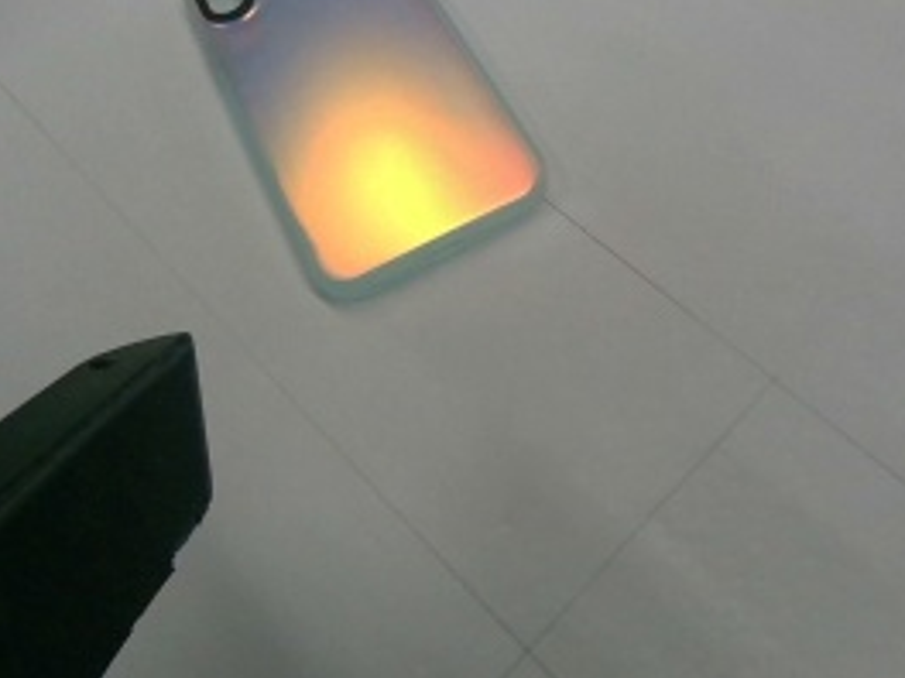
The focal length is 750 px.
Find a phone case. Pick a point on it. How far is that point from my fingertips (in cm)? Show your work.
Where the fingertips would meet: at (561, 364), depth: about 11.2 cm
Phone case: at (395, 159), depth: about 22.8 cm
Forward = object depth - fingertip depth = 22.8 - 11.2 = 11.6 cm
Right of the fingertips: about -4.1 cm
Down from the fingertips: about -5.6 cm
Straight-line distance = sqrt(forward^2 + right^2 + down^2) = sqrt(11.6^2 + (-4.1)^2 + (-5.6)^2) = 13.5 cm
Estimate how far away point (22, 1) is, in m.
0.274
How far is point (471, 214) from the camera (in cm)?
21.9
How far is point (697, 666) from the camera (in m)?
0.172
